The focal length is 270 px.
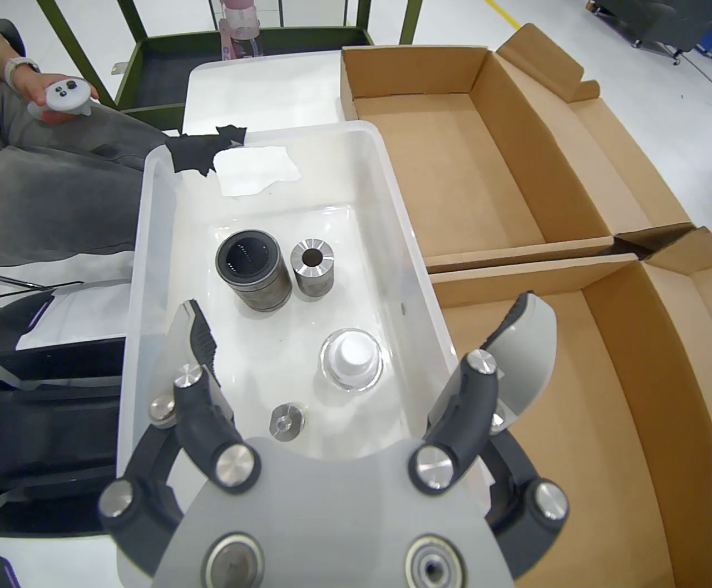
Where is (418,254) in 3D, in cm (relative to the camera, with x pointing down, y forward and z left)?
(-2.1, 18.5, -4.8)

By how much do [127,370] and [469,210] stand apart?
0.354 meters

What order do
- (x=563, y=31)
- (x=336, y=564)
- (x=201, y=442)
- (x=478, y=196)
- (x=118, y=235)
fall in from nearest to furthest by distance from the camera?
1. (x=336, y=564)
2. (x=201, y=442)
3. (x=478, y=196)
4. (x=118, y=235)
5. (x=563, y=31)

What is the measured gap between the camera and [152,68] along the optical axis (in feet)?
2.264

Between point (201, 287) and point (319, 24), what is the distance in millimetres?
1933

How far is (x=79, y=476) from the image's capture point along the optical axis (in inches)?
16.52

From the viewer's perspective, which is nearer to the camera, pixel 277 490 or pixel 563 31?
pixel 277 490

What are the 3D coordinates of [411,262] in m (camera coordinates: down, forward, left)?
(-0.015, 0.185, -0.044)

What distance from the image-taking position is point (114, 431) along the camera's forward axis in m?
0.479

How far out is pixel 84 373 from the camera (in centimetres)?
54.5

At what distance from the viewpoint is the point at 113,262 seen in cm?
54.5

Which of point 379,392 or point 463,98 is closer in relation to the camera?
point 379,392

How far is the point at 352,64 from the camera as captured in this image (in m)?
0.346

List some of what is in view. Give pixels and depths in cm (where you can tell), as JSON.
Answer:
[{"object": "cardboard boxes", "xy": [463, 166], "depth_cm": 34.6}, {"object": "clear bin", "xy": [385, 166]}]

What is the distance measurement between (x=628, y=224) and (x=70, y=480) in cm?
90.1

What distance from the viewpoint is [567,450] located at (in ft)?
0.734

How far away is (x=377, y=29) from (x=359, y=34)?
123.6 cm

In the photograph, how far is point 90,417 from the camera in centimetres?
46.8
